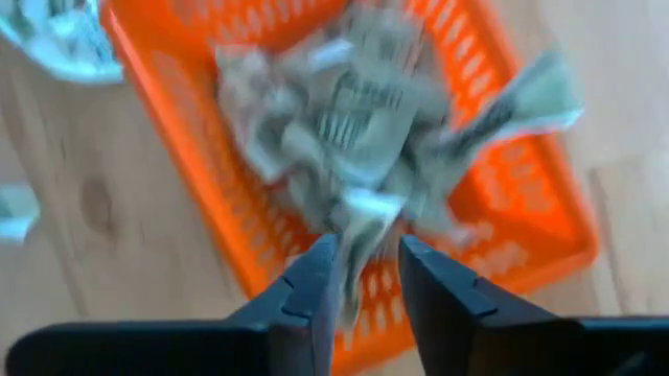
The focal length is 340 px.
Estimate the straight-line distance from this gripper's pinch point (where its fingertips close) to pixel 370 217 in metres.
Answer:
0.026

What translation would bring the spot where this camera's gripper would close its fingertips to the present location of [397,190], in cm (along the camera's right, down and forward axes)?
(1.4, -1.8, 3.4)

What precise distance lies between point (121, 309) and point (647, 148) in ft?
0.923

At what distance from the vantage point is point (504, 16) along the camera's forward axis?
0.547 feet

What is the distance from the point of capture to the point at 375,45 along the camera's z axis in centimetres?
14.2

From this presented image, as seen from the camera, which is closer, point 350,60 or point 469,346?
point 469,346

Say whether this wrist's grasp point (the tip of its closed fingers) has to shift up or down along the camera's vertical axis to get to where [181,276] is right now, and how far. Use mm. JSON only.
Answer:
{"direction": "down", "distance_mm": 28}

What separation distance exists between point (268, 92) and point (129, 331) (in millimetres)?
123

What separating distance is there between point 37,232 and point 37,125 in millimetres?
57

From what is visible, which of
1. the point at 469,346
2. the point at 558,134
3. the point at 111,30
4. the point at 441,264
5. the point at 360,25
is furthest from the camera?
the point at 558,134

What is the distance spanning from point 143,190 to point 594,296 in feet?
0.777

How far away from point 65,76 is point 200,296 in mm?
133

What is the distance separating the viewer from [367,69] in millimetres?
140

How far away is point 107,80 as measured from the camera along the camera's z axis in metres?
0.174

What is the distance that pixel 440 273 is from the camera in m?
0.077

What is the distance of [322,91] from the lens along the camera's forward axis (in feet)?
0.463

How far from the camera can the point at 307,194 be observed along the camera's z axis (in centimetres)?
14.4

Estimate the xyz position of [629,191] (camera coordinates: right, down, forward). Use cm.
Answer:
(14.3, 0.1, 16.6)

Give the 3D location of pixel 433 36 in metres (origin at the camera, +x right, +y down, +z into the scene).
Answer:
(0.041, -0.068, 0.150)

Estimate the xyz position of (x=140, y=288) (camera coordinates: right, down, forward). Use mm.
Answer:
(-106, 53, 179)

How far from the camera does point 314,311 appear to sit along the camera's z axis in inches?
2.44

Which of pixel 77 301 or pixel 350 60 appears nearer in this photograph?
pixel 350 60

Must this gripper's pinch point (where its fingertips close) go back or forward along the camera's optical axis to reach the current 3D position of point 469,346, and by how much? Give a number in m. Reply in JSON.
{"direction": "back", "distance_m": 0.048}

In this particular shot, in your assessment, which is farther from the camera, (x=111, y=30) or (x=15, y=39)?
(x=15, y=39)

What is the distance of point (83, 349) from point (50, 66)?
0.194 metres

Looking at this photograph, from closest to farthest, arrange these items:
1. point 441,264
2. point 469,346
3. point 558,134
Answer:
point 469,346, point 441,264, point 558,134

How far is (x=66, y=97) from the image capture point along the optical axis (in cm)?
17.8
